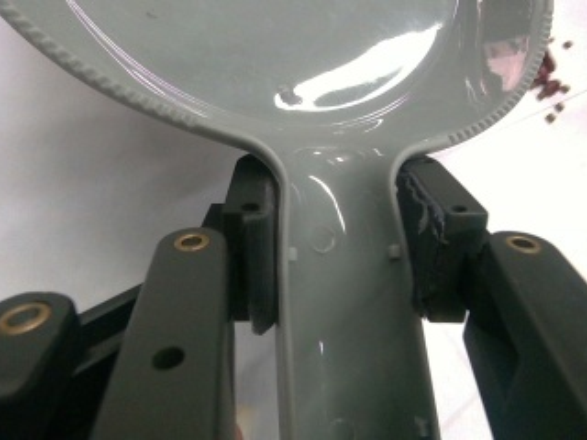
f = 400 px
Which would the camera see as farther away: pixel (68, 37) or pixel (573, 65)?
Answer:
Looking at pixel (68, 37) and pixel (573, 65), the one further back is pixel (573, 65).
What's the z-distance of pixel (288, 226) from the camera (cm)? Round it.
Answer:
Pixel (288, 226) appears at a camera distance of 9 cm.
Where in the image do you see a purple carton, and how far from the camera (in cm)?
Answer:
I can't tell, because I don't see any purple carton.
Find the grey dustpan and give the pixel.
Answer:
(287, 55)
